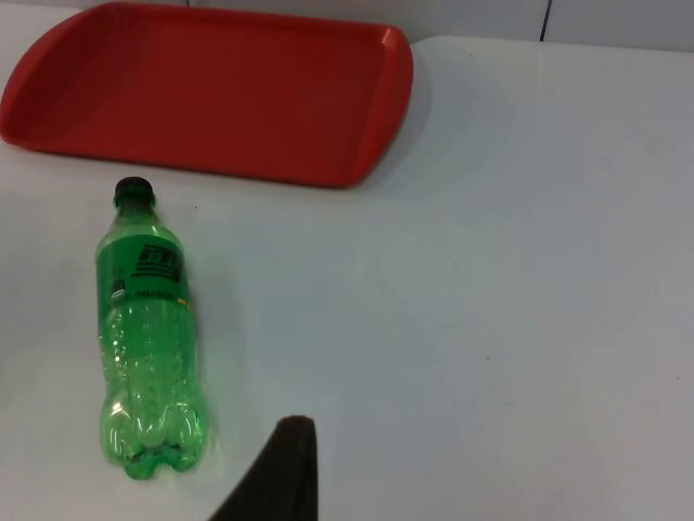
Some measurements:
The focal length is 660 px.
Prompt: I'd like to know the distance between the surface at (372, 42) and the red tray seen at (218, 91). In inches, please. Number only.
Response: 6.8

Prompt: What is the depth value of the surface at (98, 479)? In inches, please. Number only.
Response: 16.2

Prompt: From the camera's point of view, is the surface at (255, 271) or the red tray seen at (218, 91) farther away?
Response: red tray seen at (218, 91)

Prompt: Report the depth value at the surface at (121, 172). In inches, please. Number only.
Response: 23.4

